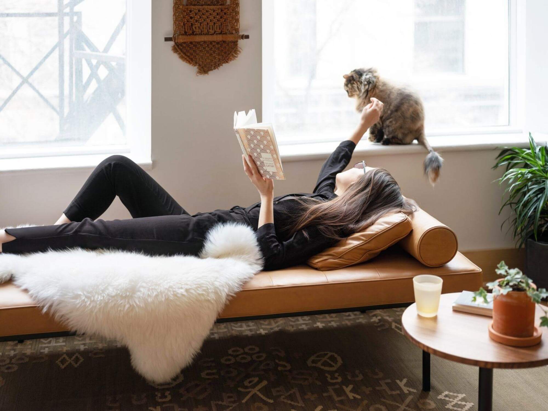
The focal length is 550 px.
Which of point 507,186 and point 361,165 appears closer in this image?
point 361,165

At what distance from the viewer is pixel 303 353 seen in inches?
88.6

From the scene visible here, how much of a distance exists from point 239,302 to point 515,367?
92 centimetres

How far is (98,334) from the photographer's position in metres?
1.82

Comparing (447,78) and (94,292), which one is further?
(447,78)

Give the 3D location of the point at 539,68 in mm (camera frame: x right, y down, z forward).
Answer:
(1524, -785, 3150)

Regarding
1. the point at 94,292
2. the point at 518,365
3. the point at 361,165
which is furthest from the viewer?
the point at 361,165

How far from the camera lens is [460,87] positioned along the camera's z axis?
334cm

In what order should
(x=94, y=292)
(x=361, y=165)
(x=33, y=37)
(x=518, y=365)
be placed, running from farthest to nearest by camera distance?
(x=33, y=37) > (x=361, y=165) > (x=94, y=292) > (x=518, y=365)

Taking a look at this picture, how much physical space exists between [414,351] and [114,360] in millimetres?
1215

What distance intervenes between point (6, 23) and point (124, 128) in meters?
0.78

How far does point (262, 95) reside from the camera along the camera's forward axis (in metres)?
2.76

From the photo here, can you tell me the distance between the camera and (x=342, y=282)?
6.55ft

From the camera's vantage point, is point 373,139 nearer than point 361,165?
No

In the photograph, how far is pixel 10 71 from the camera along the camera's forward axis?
288 cm

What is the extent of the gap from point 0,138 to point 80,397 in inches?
63.8

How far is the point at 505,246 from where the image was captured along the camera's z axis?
313cm

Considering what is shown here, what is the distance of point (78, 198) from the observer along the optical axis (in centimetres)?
234

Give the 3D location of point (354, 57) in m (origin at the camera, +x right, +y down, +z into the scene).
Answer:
(0.47, -0.86, 3.21)

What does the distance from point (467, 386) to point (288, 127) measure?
5.76 ft

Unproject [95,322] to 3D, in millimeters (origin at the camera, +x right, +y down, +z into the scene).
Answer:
(-585, 382, 1797)

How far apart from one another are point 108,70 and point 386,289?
6.29ft

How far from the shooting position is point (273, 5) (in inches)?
119
